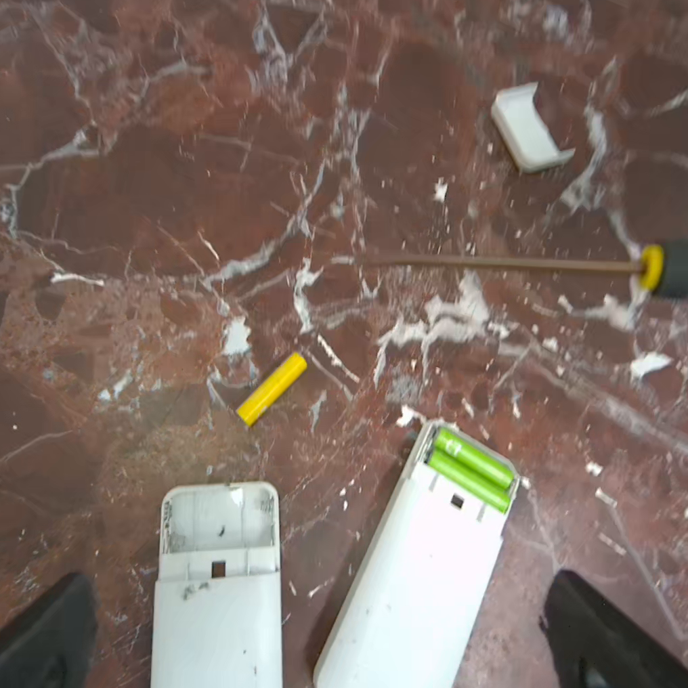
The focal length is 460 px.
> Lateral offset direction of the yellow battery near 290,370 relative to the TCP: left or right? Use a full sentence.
With respect to the fingers, the yellow battery near 290,370 is located on the left.
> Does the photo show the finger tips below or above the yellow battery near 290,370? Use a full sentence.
The finger tips appear below the yellow battery near 290,370 in the photo.
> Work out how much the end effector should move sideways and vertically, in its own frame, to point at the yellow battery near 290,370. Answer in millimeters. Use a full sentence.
Aligning the claw with the yellow battery near 290,370 in the end effector's frame takes 13 mm to the left and 32 mm down.
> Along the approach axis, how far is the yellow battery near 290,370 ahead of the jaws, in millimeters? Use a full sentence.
To be level with the yellow battery near 290,370, the gripper must still advance 144 mm.
